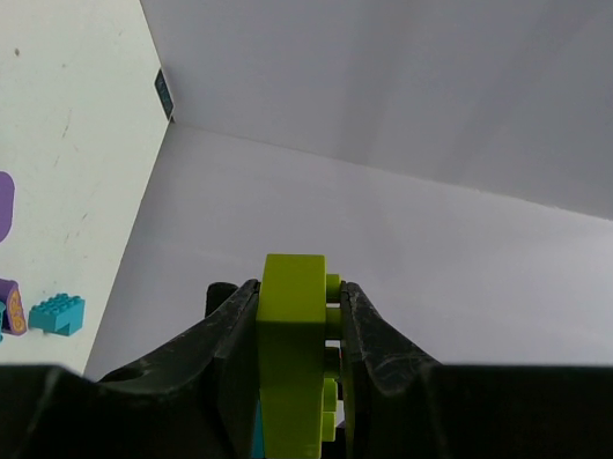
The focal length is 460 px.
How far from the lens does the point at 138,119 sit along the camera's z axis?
0.706 metres

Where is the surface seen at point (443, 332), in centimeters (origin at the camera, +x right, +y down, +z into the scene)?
(24.7, 18.5, 80.5)

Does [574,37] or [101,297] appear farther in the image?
[101,297]

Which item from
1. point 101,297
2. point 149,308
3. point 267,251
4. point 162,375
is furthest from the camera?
point 267,251

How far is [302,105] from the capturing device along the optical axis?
77.2cm

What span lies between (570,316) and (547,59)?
0.492 metres

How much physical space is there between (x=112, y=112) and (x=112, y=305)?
0.335 metres

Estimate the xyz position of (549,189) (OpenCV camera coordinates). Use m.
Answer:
(0.459, -0.076, 0.840)

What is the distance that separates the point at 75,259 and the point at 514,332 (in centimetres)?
72.9

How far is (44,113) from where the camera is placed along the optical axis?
472 millimetres

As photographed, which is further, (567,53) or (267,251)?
(267,251)

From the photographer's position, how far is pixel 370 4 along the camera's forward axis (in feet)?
1.816

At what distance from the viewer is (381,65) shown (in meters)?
0.645

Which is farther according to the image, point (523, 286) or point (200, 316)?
point (523, 286)

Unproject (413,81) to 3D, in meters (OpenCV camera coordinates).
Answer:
(0.156, -0.215, 0.661)

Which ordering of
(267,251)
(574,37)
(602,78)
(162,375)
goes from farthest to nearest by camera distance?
(267,251)
(602,78)
(574,37)
(162,375)

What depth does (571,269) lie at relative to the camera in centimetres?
85.5

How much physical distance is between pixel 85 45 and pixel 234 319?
527 mm

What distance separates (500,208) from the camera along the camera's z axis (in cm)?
88.8

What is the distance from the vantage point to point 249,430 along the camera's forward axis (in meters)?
0.107

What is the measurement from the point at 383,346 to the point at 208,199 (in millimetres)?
801

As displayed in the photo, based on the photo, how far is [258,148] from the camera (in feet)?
2.972

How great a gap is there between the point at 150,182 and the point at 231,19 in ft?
1.179
